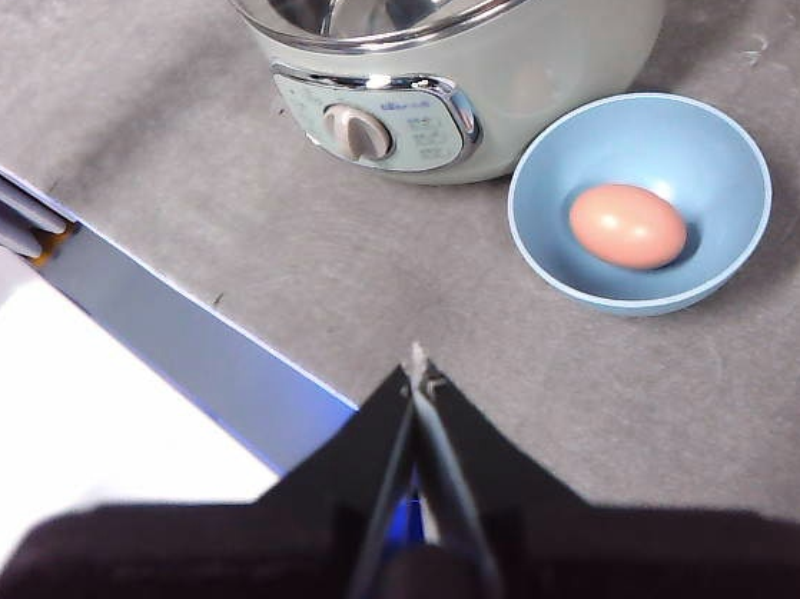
(1) How wide does the hand have to open to take the egg?
Solution: Side to side, the width of the egg is about 1.6 inches.
